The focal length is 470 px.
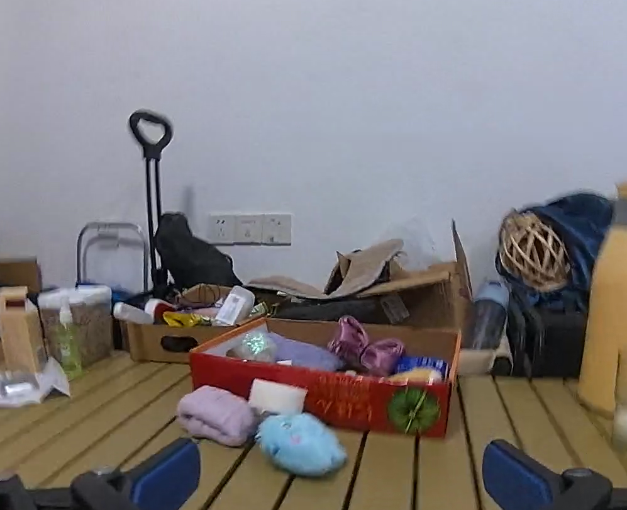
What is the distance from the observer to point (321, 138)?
1.287 m

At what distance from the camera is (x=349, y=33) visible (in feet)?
4.098

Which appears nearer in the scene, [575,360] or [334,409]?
[334,409]

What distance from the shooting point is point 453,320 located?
2.774 feet

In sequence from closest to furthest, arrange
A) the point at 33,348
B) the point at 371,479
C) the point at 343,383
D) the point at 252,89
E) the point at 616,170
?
the point at 371,479 → the point at 343,383 → the point at 33,348 → the point at 616,170 → the point at 252,89

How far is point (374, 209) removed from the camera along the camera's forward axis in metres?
1.266

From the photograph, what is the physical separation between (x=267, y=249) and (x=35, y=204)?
0.940 metres

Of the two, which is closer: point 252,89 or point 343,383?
point 343,383

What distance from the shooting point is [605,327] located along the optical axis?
1.701ft

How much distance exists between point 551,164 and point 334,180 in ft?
1.971

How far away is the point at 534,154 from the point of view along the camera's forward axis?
1157 mm

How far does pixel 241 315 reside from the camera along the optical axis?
753 mm

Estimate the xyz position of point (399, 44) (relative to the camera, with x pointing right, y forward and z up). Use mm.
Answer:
(230, 1221, 605)

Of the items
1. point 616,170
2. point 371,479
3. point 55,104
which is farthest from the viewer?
point 55,104

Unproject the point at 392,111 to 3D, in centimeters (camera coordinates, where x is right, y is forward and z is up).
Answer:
(21.0, 123.8, 39.9)

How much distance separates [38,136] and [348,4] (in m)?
1.169

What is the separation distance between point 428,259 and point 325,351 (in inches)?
22.35

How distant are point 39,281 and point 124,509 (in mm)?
1757

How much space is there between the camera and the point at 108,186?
1.443 metres

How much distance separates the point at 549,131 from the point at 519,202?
22.6cm

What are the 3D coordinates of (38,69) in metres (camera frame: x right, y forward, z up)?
(-1.058, 1.487, 0.760)

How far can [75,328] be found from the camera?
27.94 inches
